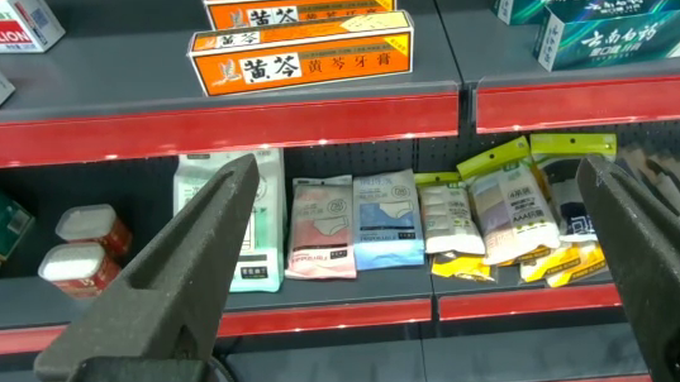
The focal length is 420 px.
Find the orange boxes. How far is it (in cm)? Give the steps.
Pixel: (303, 55)
Opposite edges: (194, 65), (412, 42)
Size in the image = √((412 − 194)² + (65 − 42)²) = 219 px
True size ≈ 18.1 cm
Depth = focal length × true size / size in the image = 420 × 18.1 / 219 = 34.7 cm
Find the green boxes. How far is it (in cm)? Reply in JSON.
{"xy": [613, 5], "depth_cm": 36.3}
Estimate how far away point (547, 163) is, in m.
0.757
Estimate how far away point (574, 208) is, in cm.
66.3
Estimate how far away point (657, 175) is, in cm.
78.9
